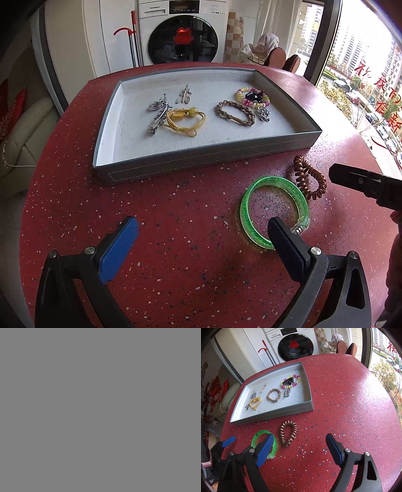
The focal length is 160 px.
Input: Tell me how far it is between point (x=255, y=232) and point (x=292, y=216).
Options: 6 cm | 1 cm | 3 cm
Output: 6 cm
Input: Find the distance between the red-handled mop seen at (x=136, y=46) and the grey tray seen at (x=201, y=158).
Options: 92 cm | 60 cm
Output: 92 cm
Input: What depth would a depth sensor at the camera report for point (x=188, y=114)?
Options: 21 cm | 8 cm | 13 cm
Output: 21 cm
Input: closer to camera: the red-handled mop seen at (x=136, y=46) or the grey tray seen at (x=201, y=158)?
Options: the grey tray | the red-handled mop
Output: the grey tray
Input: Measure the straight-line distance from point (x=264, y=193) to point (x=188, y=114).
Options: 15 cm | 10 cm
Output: 15 cm
